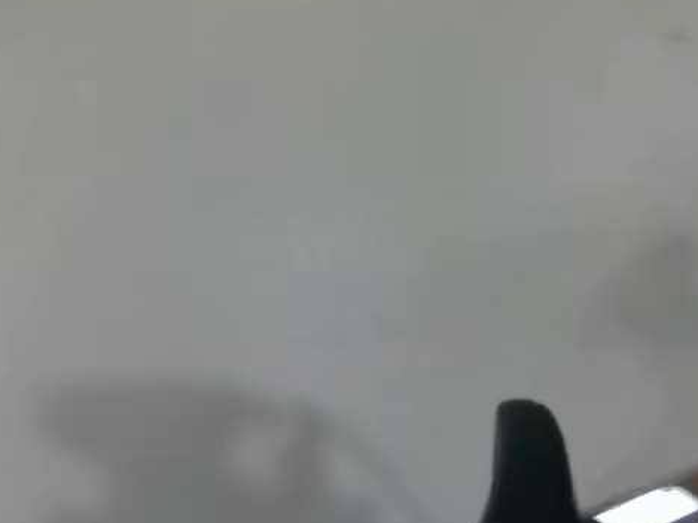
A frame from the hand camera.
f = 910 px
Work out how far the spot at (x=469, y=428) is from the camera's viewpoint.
511 mm
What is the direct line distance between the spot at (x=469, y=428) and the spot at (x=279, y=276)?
137 mm
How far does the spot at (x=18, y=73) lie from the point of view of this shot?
487 mm
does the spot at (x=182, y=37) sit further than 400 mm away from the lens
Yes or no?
Yes
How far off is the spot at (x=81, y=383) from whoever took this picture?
479 mm
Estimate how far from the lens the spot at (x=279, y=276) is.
501 mm
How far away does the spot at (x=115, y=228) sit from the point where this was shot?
489 mm
